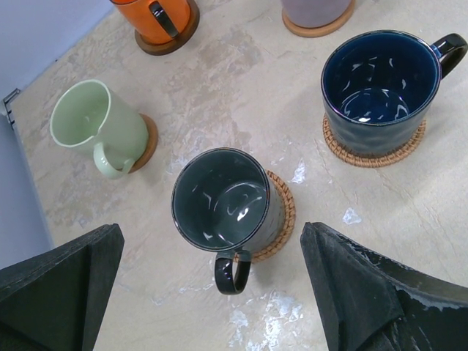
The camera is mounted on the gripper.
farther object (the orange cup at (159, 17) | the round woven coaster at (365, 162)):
orange cup
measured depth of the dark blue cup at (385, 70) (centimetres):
29
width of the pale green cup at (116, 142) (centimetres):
8
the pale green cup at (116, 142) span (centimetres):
12
